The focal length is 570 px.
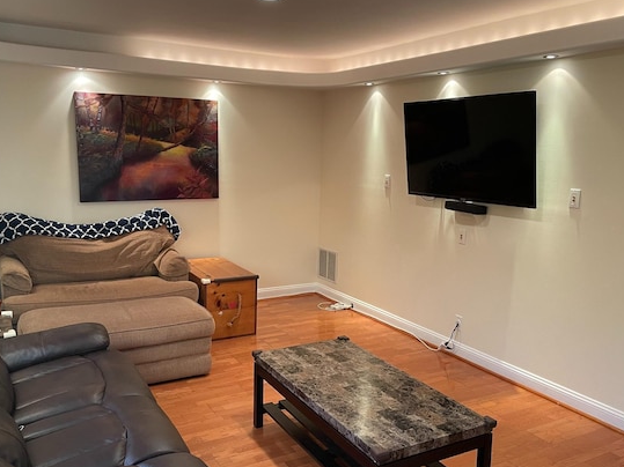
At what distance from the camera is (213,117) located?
17.0ft

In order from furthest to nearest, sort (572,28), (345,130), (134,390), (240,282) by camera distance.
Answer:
(345,130)
(240,282)
(572,28)
(134,390)

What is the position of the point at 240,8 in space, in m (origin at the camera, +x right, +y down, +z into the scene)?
(-0.43, -1.35, 3.46)

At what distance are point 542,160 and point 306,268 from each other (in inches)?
117

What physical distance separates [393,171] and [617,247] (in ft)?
6.78

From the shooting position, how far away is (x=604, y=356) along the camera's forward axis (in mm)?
3232

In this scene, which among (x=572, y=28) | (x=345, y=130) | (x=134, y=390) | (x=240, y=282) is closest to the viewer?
(x=134, y=390)

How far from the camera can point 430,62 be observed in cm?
396

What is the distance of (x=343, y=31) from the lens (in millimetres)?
4066

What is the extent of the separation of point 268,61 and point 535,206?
282 cm

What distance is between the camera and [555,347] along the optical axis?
353cm

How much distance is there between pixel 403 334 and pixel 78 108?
3217mm

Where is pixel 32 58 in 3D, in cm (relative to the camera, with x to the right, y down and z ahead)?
(-199, -125, 416)

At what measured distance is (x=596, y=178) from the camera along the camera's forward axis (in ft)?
10.6

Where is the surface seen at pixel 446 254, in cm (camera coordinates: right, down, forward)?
(102, 16, 433)

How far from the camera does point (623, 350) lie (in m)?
3.13

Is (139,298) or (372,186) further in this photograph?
(372,186)

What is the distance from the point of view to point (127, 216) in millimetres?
4940

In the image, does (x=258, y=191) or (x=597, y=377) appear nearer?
(x=597, y=377)

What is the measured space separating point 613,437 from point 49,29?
4.67 meters

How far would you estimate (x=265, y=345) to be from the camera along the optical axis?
4451mm

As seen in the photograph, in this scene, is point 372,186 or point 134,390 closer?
point 134,390

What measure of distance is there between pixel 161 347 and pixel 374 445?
1.90 m
